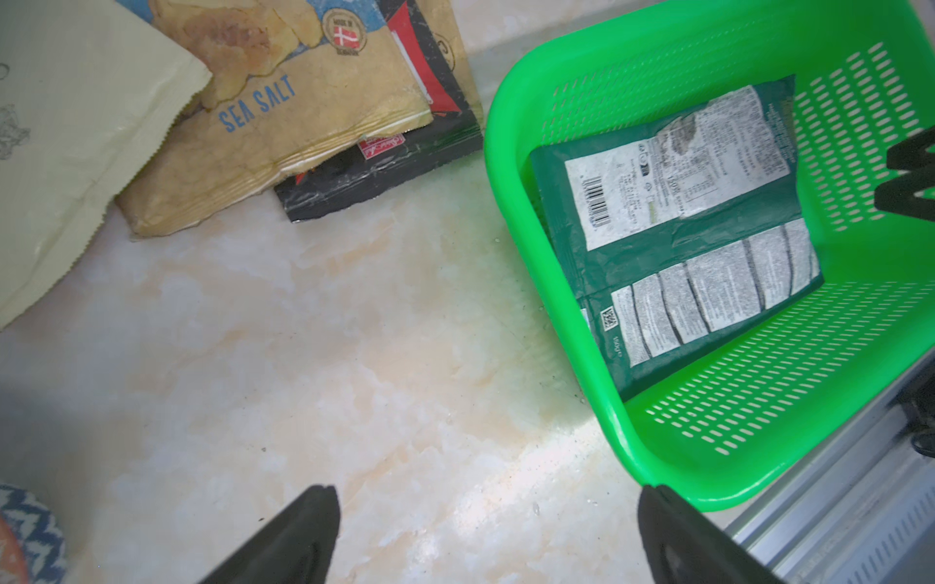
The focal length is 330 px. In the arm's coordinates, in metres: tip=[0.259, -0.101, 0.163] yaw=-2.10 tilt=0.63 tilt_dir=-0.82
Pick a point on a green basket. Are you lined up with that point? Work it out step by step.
Green basket: pixel (709, 434)
Where the gripper would land, going straight down: (436, 410)
Offset right in the image ≈ 0.173 m
Offset up in the image ≈ -0.010 m
Image right, in the arm's axes = (cos(yaw), sin(yaw)) = (cos(-2.10), sin(-2.10)) = (-0.505, -0.863)
Image up, in the arm's axes = (-sin(yaw), cos(yaw)) = (0.863, -0.505)
Move = offset right × image right + offset up × image up = 0.173 × (-0.505, -0.863) + (-0.010) × (0.863, -0.505) = (-0.096, -0.144) m
Goal = tip + move = (0.259, -0.101) + (-0.096, -0.144) = (0.163, -0.245) m
Length of the move = √((-0.096)² + (-0.144)²) = 0.173 m
Lined up (within 0.02 m)? 0.173 ≥ 0.02, so no
